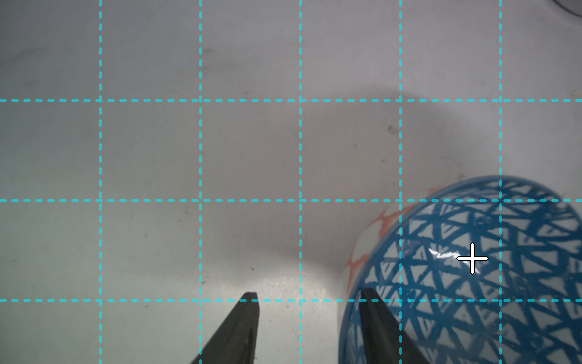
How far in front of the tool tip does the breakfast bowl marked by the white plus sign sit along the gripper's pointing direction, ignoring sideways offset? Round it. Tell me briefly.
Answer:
3cm from the fingertips.
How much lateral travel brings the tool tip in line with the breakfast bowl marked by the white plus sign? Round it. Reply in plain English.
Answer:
Roughly 10cm to the right for the breakfast bowl marked by the white plus sign.
